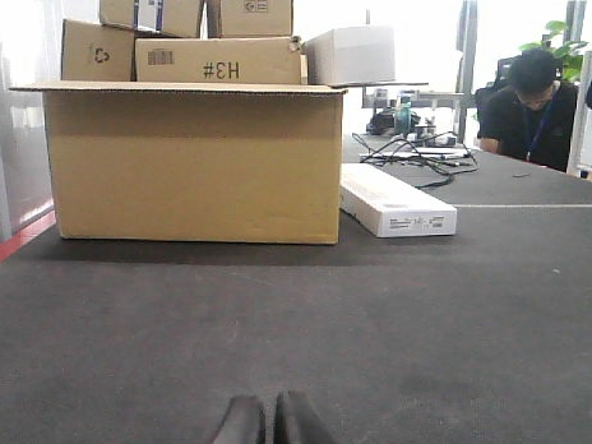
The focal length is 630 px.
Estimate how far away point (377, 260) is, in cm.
91.8
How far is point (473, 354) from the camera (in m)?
0.611
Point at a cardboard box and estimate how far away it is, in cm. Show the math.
Location: (155, 160)
Endpoints: (50, 159), (339, 165)
Size in the image = √((339 - 50)² + (165 - 159)²) = 289 px
True size ≈ 43.6 cm
Depth = focal length × true size / size in the image = 630 × 43.6 / 289 = 95.0 cm
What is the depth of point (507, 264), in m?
0.903
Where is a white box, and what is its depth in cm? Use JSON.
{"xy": [347, 56], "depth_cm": 84.7}
